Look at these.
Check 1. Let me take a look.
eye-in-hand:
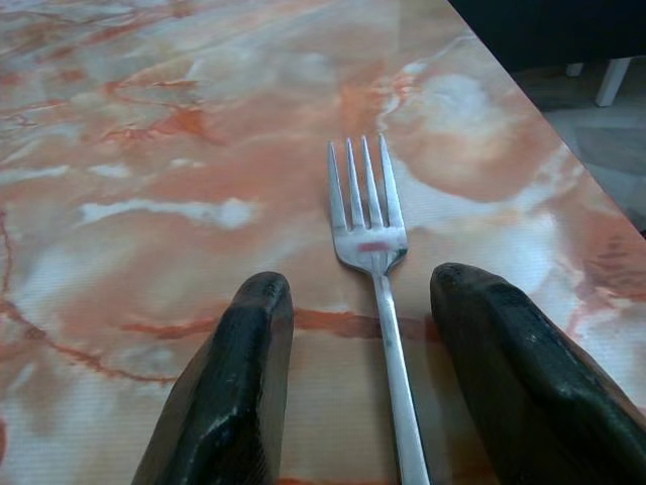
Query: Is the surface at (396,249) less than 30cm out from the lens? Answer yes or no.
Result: yes
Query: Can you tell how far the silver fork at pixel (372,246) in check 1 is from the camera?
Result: about 13.0cm
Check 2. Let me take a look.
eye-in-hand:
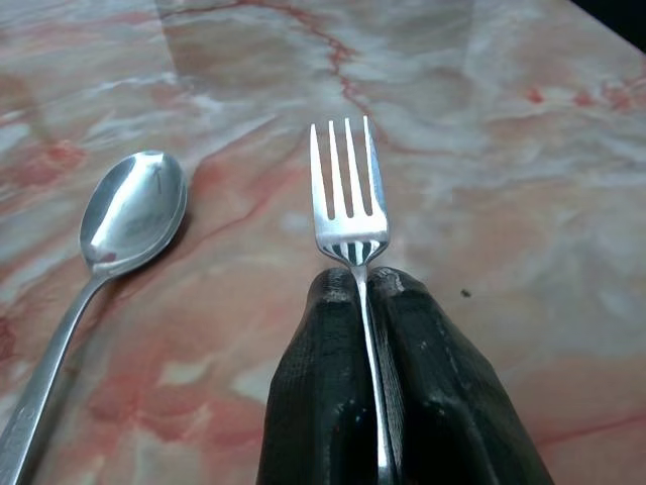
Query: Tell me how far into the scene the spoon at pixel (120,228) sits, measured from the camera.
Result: about 14.6cm
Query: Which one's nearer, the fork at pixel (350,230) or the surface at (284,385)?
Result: the surface at (284,385)
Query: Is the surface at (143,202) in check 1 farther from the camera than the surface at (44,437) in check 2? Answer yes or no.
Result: yes
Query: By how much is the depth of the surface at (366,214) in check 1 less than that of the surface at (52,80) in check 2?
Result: 16.4cm
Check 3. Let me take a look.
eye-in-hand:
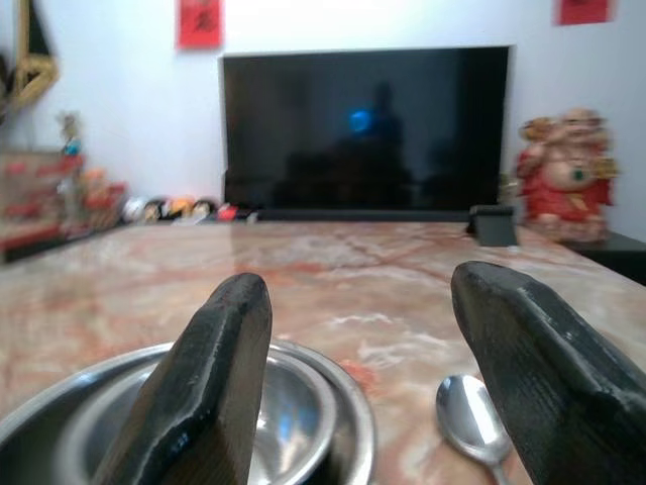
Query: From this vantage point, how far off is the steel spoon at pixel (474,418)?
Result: about 22.8cm
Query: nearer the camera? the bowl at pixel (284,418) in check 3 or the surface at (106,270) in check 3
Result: the bowl at pixel (284,418) in check 3
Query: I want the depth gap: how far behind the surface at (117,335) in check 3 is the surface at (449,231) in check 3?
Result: about 41.8cm
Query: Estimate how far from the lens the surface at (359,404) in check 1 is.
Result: about 9.8cm
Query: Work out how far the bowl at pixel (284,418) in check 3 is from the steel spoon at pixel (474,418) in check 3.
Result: about 10.6cm
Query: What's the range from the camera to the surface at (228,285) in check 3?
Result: about 9.2cm
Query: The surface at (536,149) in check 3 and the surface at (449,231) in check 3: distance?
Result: about 79.6cm
